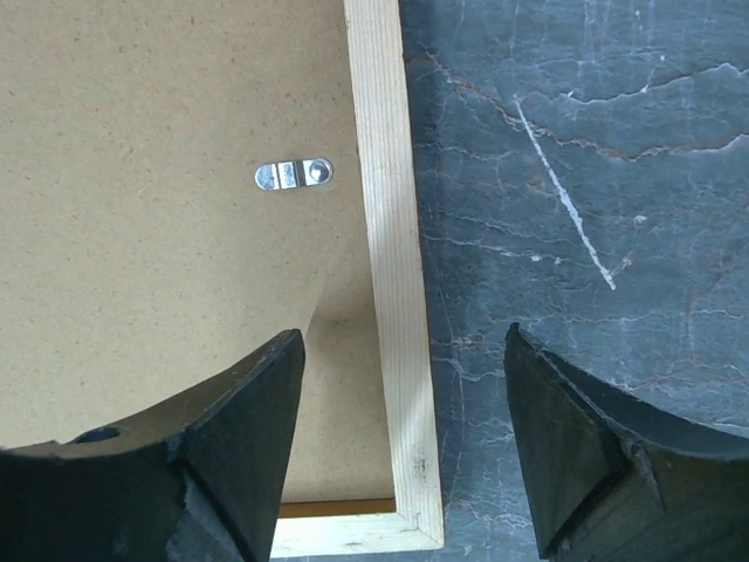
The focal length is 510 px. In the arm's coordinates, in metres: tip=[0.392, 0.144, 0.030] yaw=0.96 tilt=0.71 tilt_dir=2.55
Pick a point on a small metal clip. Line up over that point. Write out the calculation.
Small metal clip: pixel (277, 176)
Where the gripper would land: (403, 330)
Gap right in the image ≈ -0.040 m
Gap up in the image ≈ 0.048 m
Image right, in the arm's axes = (cos(yaw), sin(yaw)) = (cos(0.96), sin(0.96)) = (0.574, 0.819)
Image up, in the arm's axes = (-sin(yaw), cos(yaw)) = (-0.819, 0.574)
Move = gap right × image right + gap up × image up = -0.040 × (0.574, 0.819) + 0.048 × (-0.819, 0.574) = (-0.062, -0.005) m
New position = tip + move = (0.392, 0.144) + (-0.062, -0.005) = (0.330, 0.139) m
Length of the move = √((-0.062)² + (-0.005)²) = 0.062 m
Lined up to begin with (within 0.02 m)? 0.062 ≥ 0.02, so no
